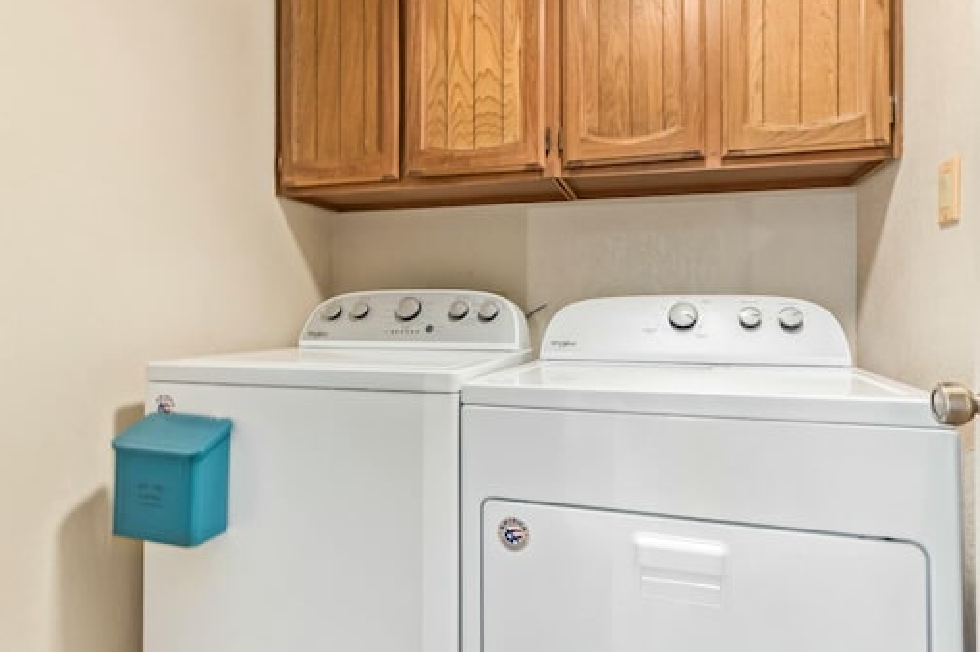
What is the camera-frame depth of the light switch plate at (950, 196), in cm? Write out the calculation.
Opposite edges: (948, 159), (948, 226)
True size across the line of sight ≈ 11.5 cm
Size in pixels = 226 - 159 = 67 px
Focal length ≈ 590 px
Depth = focal length × true size / size in pixels = 590 × 11.5 / 67 = 101.3 cm
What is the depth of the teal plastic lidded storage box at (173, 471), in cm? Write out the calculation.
Opposite edges: (172, 411), (173, 546)
True size across the line of sight ≈ 25.0 cm
Size in pixels = √((173 - 172)² + (546 - 411)²) = 135 px
Depth = focal length × true size / size in pixels = 590 × 25.0 / 135 = 109.3 cm
